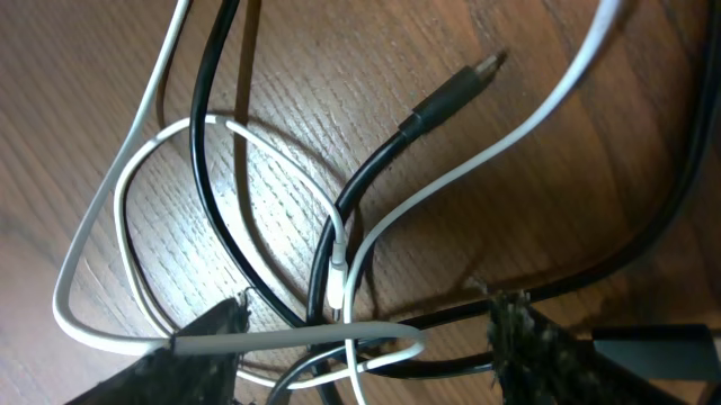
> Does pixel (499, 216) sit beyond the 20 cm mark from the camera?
Nope.
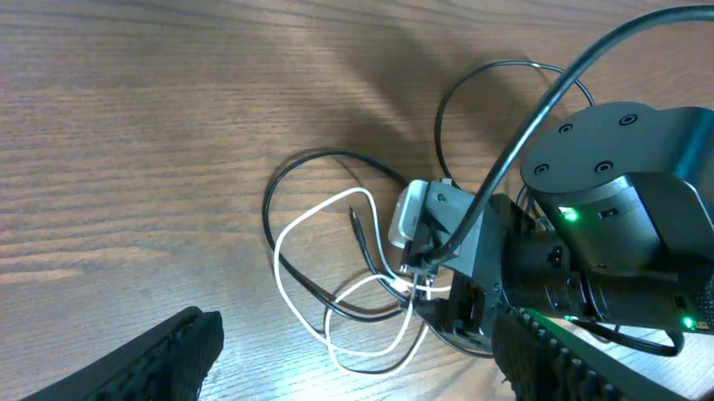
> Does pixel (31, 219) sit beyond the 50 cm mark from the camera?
Nope.
